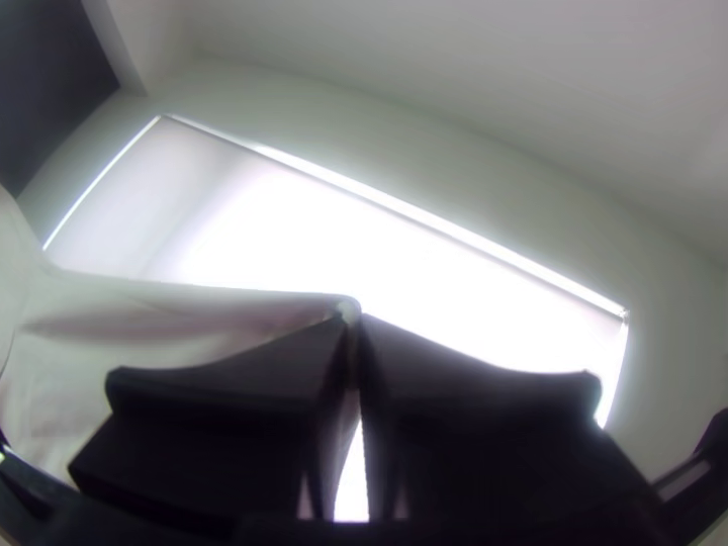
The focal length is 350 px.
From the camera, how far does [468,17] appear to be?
0.742 m

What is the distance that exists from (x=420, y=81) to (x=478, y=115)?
0.746 feet

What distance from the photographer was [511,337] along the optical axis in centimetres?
83.7

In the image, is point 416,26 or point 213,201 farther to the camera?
point 213,201

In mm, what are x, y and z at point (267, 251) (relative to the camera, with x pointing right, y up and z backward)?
(-268, 57, -942)

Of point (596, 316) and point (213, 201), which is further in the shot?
point (213, 201)

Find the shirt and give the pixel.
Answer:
(121, 323)

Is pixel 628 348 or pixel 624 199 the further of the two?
pixel 624 199

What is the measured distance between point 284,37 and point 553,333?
1.369 metres

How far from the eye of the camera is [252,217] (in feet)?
3.230

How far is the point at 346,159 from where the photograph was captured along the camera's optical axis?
1.051 metres

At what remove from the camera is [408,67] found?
987mm

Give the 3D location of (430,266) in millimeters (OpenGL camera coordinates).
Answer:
(176, 16, -918)

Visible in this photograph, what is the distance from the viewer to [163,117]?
1.188m

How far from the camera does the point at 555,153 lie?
3.220ft

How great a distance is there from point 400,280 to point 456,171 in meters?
0.405

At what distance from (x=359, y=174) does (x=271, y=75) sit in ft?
2.207

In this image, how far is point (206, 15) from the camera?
3.633 ft
